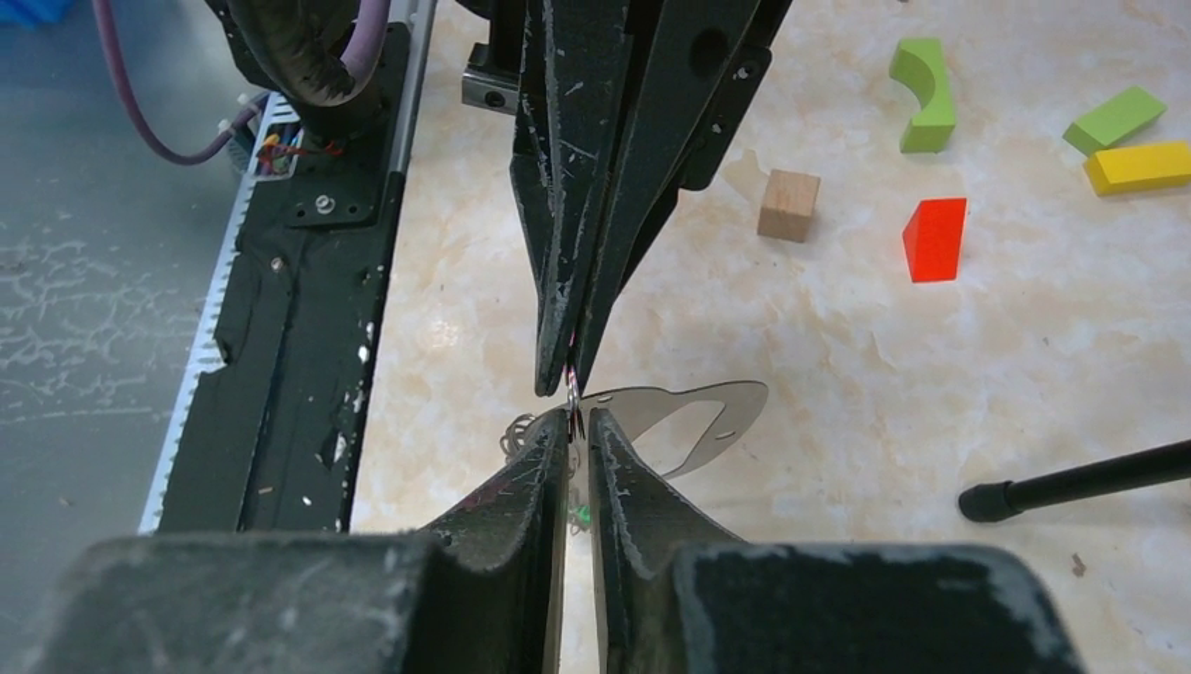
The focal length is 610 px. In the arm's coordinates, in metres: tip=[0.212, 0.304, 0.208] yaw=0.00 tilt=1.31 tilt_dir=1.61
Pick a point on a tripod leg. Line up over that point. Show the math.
Tripod leg: pixel (995, 501)
Going straight down, the gripper lands at: (626, 533)
Error right in the picture ≈ 0.179 m
Error up in the picture ≈ 0.009 m
Picture right, in the arm's axes = (cos(yaw), sin(yaw)) = (cos(0.00), sin(0.00)) = (1.000, 0.000)
Picture up, in the arm's axes = (-sin(yaw), cos(yaw)) = (0.000, 1.000)
Move = error right · picture right + error up · picture up = 0.179 · (1.000, 0.000) + 0.009 · (0.000, 1.000) = (0.179, 0.009) m
Target = tip + move = (0.212, 0.304) + (0.179, 0.009) = (0.391, 0.313) m
Length of the move = √(0.179² + 0.009²) = 0.179 m
Already lined up (within 0.02 m)? 0.179 ≥ 0.02, so no
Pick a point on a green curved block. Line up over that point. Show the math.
Green curved block: pixel (920, 66)
Going straight down, the gripper lands at: (626, 533)
Error right in the picture ≈ 0.202 m
Error up in the picture ≈ 0.290 m
Picture right, in the arm's axes = (cos(yaw), sin(yaw)) = (cos(0.00), sin(0.00)) = (1.000, 0.000)
Picture up, in the arm's axes = (-sin(yaw), cos(yaw)) = (0.000, 1.000)
Move = error right · picture right + error up · picture up = 0.202 · (1.000, 0.000) + 0.290 · (0.000, 1.000) = (0.202, 0.290) m
Target = tip + move = (0.212, 0.304) + (0.202, 0.290) = (0.414, 0.594) m
Length of the move = √(0.202² + 0.290²) = 0.353 m
Already lined up (within 0.02 m)? 0.353 ≥ 0.02, so no
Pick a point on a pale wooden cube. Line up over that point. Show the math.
Pale wooden cube: pixel (791, 190)
Going straight down, the gripper lands at: (626, 533)
Error right in the picture ≈ 0.105 m
Error up in the picture ≈ 0.192 m
Picture right, in the arm's axes = (cos(yaw), sin(yaw)) = (cos(0.00), sin(0.00)) = (1.000, 0.000)
Picture up, in the arm's axes = (-sin(yaw), cos(yaw)) = (0.000, 1.000)
Move = error right · picture right + error up · picture up = 0.105 · (1.000, 0.000) + 0.192 · (0.000, 1.000) = (0.105, 0.192) m
Target = tip + move = (0.212, 0.304) + (0.105, 0.192) = (0.317, 0.496) m
Length of the move = √(0.105² + 0.192²) = 0.219 m
Already lined up (within 0.02 m)? 0.219 ≥ 0.02, so no
